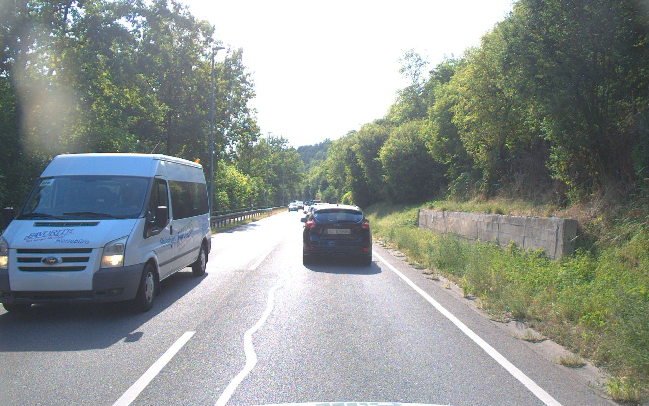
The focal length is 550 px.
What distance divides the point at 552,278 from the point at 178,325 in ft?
19.9

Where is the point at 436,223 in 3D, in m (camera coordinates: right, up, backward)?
(4.35, -0.91, -22.25)

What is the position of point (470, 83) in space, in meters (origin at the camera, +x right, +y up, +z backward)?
(5.57, 4.40, -21.69)

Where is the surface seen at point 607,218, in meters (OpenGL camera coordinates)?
(5.39, -0.35, -10.58)

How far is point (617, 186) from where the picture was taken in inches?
483

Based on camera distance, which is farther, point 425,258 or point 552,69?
point 425,258

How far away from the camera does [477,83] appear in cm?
2149

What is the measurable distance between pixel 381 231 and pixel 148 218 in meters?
17.2

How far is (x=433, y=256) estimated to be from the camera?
13475 mm

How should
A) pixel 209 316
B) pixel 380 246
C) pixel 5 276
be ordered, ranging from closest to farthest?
pixel 209 316
pixel 5 276
pixel 380 246

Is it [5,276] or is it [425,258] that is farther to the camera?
[425,258]

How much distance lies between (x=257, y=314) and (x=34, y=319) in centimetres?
288

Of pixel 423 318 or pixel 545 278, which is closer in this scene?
pixel 423 318

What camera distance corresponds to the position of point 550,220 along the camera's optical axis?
1132cm

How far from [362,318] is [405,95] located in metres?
40.9

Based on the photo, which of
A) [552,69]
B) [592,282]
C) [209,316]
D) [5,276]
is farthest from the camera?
[552,69]

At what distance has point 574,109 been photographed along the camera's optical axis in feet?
41.3

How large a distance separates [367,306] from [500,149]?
15559mm

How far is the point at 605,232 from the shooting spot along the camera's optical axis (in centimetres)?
1018

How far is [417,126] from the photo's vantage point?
3785 cm

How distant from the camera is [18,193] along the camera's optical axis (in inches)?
658

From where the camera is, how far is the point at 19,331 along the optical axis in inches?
252

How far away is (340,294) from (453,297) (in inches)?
72.7
